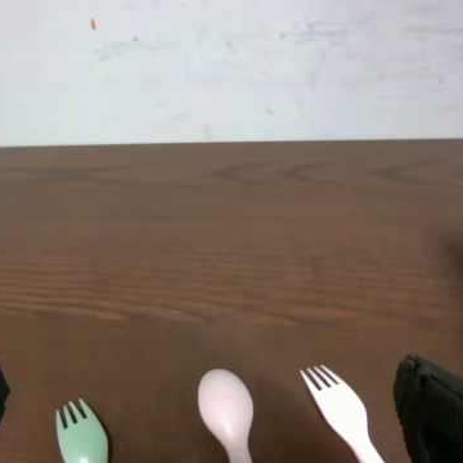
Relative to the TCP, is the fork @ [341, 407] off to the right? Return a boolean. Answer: True
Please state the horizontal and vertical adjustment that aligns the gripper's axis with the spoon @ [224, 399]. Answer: 1.9 centimeters to the right, then 13.6 centimeters down
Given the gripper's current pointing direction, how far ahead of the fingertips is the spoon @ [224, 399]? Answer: 11.7 centimeters
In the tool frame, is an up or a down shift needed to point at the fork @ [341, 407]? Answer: Down
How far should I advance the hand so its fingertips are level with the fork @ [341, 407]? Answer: 11.1 centimeters
